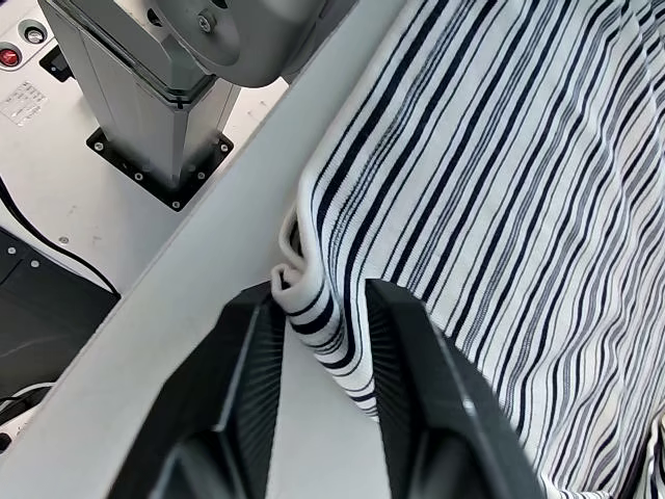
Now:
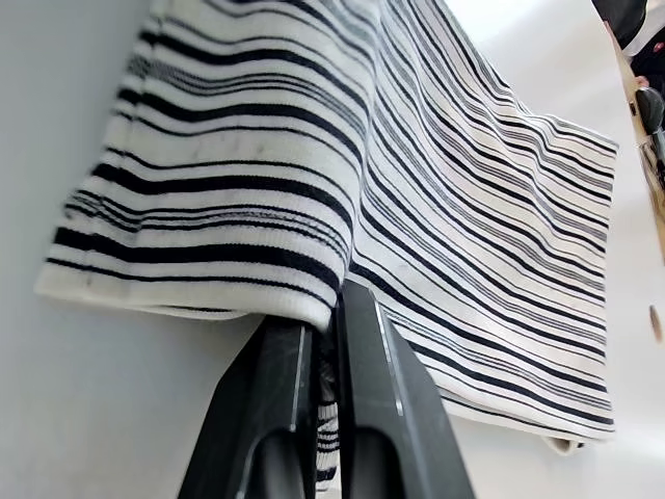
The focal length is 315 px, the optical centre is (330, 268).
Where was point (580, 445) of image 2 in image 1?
out of view
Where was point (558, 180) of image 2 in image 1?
out of view
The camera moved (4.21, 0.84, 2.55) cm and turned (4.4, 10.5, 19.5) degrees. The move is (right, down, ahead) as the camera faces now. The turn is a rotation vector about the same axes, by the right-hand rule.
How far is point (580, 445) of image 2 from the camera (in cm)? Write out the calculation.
In image 1: out of view, so can't triangulate
Depth ≈ 17.3 cm
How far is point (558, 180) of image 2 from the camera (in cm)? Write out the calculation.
In image 1: out of view, so can't triangulate
Depth ≈ 21.7 cm
